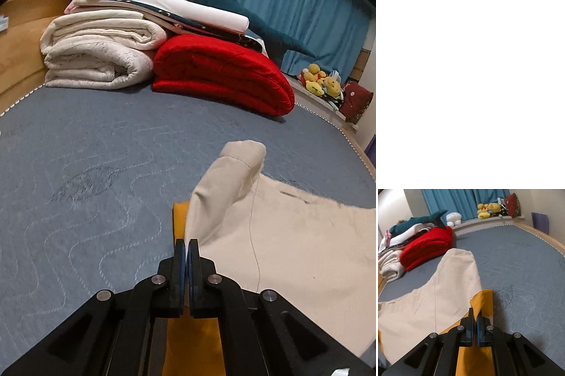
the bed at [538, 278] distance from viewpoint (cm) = 30.3
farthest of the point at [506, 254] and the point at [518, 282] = point at [506, 254]
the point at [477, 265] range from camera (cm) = 47.5
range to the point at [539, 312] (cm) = 21.3
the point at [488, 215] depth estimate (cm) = 91.3
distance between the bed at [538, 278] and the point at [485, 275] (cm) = 24.9
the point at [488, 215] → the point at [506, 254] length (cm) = 85.7
